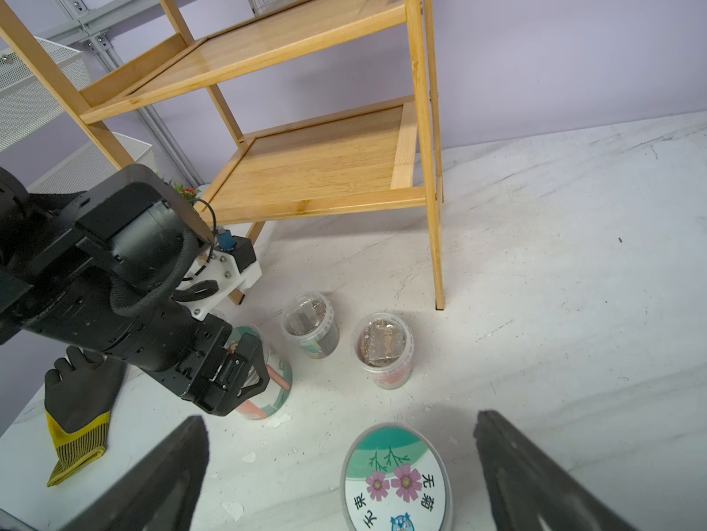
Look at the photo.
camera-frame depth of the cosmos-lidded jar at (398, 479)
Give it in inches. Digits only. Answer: 9.2
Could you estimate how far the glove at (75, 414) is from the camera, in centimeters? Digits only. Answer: 44.5
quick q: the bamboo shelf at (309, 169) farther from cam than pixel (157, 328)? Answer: Yes
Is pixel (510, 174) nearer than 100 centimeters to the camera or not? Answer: Yes
